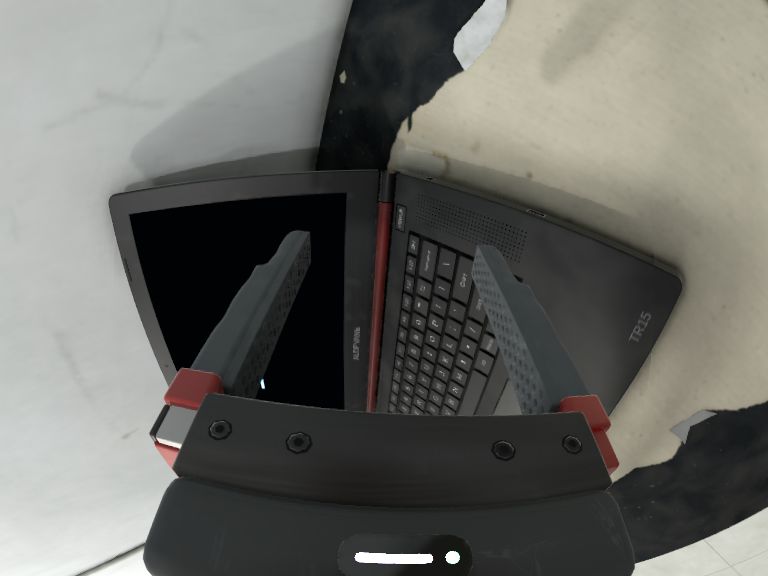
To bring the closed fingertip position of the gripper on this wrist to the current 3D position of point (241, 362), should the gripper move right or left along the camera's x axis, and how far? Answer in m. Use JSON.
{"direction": "left", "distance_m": 0.042}

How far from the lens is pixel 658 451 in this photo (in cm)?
20.1

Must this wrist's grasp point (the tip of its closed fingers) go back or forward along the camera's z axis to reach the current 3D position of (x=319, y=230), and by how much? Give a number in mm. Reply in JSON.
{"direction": "forward", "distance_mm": 133}

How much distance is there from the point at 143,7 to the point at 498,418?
327 mm

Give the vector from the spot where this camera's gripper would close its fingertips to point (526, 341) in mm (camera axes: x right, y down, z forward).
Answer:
(40, 34, -67)

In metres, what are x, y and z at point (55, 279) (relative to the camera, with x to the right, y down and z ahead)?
(-0.321, -0.008, 0.227)

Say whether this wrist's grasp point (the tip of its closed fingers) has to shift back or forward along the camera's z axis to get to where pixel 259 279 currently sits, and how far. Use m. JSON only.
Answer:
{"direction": "back", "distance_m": 0.048}

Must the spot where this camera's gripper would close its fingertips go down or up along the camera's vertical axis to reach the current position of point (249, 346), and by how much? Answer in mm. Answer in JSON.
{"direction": "down", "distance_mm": 34}

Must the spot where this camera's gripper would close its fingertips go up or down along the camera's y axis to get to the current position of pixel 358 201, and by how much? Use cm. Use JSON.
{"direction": "up", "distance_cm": 5.9}

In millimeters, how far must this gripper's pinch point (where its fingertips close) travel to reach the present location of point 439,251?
129

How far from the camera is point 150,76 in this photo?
0.648 ft

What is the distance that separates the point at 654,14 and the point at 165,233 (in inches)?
15.70

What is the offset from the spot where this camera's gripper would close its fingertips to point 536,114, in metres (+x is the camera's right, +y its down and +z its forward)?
(0.102, -0.104, 0.036)

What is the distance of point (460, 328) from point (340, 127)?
24.3 cm

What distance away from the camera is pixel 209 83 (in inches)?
9.49

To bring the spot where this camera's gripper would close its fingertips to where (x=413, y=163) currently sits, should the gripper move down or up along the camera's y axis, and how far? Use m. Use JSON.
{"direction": "up", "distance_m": 0.094}

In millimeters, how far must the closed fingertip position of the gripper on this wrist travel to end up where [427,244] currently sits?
130

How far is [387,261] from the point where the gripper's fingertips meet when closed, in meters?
0.175

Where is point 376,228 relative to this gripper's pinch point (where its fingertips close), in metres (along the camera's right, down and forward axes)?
(-0.011, -0.038, 0.150)

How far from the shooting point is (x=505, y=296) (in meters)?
0.123
